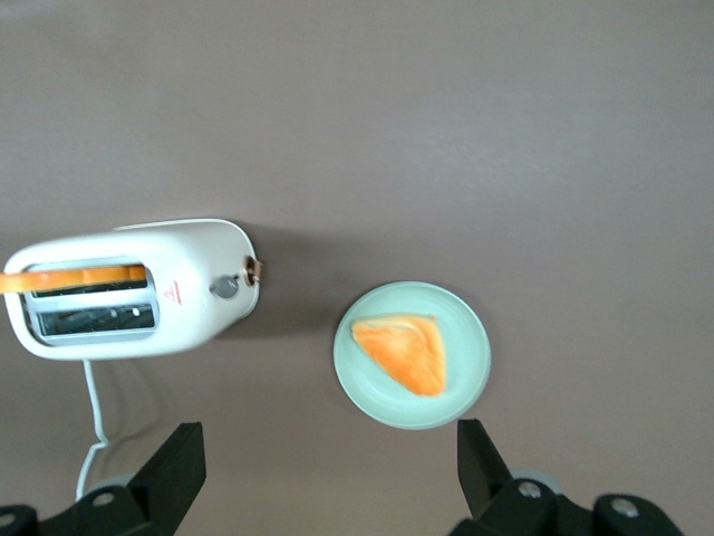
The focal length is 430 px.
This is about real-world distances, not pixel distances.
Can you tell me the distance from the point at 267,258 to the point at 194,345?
0.553 feet

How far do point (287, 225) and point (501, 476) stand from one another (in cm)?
49.4

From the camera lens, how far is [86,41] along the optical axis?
0.551 m

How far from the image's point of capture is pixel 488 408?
0.585m

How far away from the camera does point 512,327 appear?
1.850ft

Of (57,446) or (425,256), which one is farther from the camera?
(57,446)

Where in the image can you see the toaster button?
[224,287]

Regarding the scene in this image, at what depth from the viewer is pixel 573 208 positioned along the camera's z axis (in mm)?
532

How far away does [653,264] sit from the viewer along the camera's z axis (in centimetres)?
53.5

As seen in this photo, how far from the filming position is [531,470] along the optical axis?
59.5 centimetres

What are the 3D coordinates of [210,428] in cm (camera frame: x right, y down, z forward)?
(-22.2, 23.4, 62.8)

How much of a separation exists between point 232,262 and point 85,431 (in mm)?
403

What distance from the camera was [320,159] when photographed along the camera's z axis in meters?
0.549

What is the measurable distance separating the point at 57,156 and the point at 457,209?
54.2 cm

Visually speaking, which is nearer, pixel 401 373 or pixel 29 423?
pixel 401 373

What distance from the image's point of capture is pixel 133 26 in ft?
1.780

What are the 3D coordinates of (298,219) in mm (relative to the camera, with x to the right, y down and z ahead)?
(-83, -65, 565)
